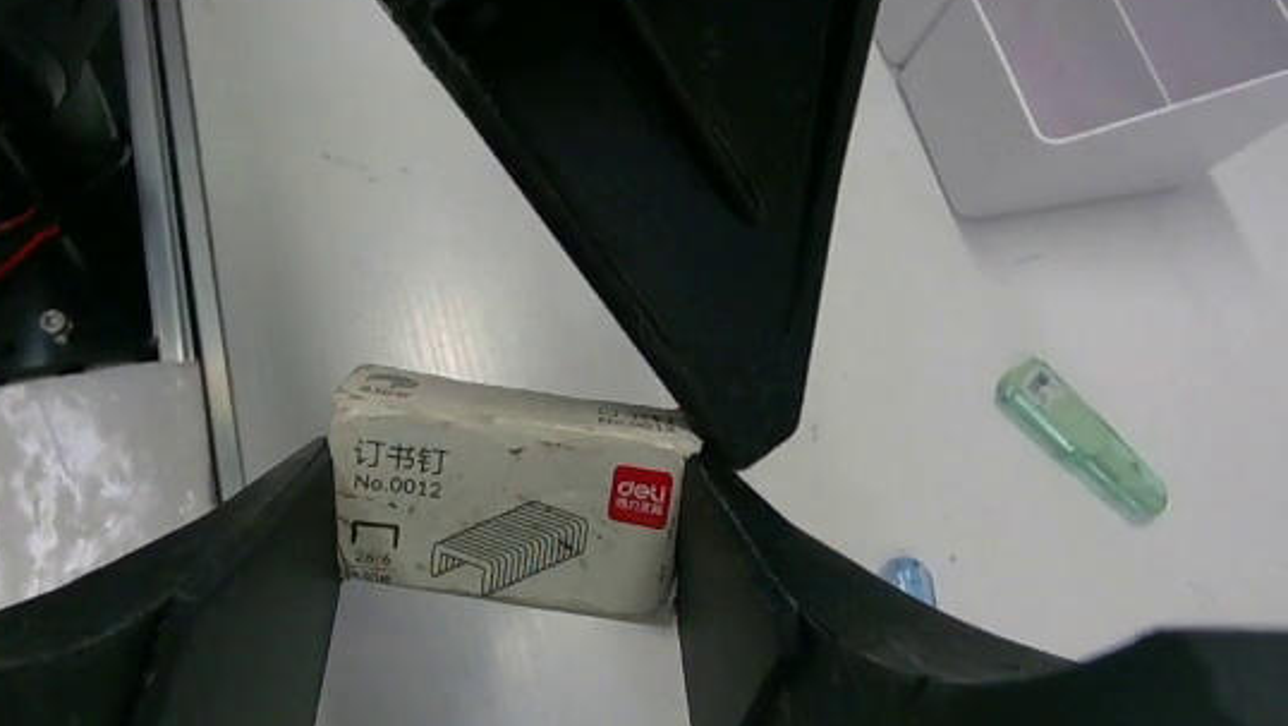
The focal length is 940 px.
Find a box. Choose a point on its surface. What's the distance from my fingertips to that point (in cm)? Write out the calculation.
Where the fingertips would meet: pixel (505, 461), depth ≈ 14.9 cm
Box: pixel (525, 497), depth ≈ 13.3 cm
Ahead = object depth - fingertip depth = 13.3 - 14.9 = -1.6 cm
Right of the fingertips ≈ 0.3 cm
Down from the fingertips ≈ 0.3 cm
Total distance = √(ahead² + right² + down²) = √((-1.6)² + 0.3² + 0.3²) = 1.7 cm
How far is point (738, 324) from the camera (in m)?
0.133
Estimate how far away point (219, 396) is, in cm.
38.1
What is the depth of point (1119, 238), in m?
0.473
